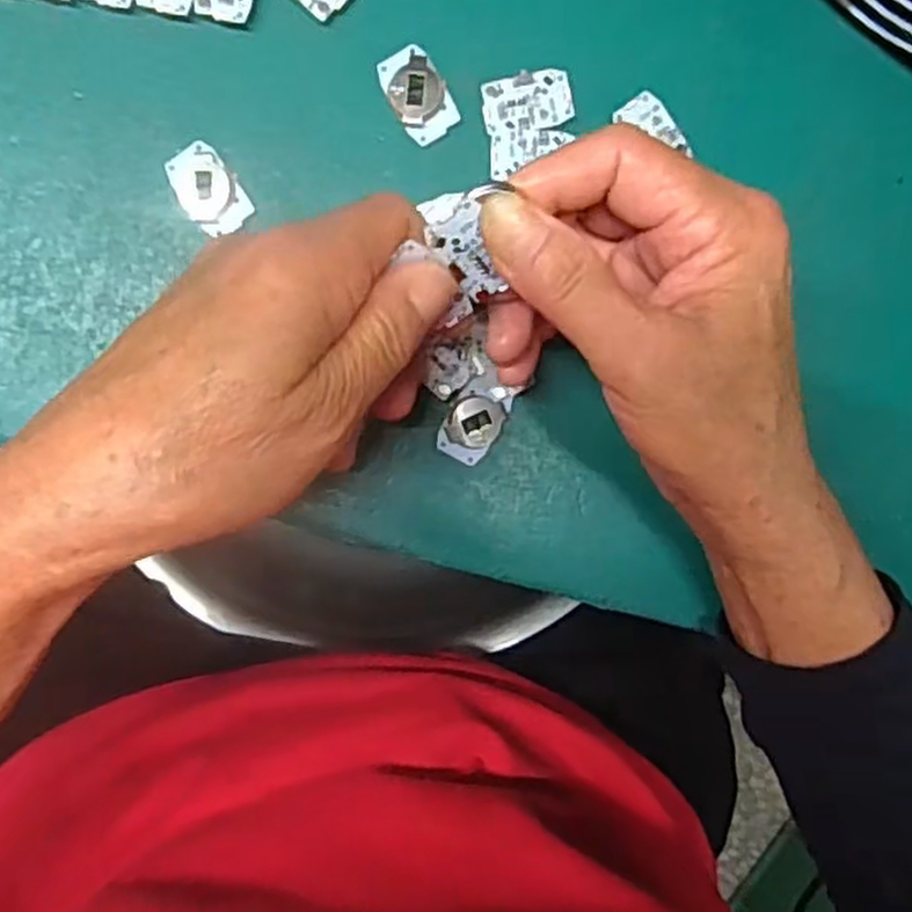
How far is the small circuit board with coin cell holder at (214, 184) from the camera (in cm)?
27.7
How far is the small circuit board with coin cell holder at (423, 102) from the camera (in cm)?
28.1
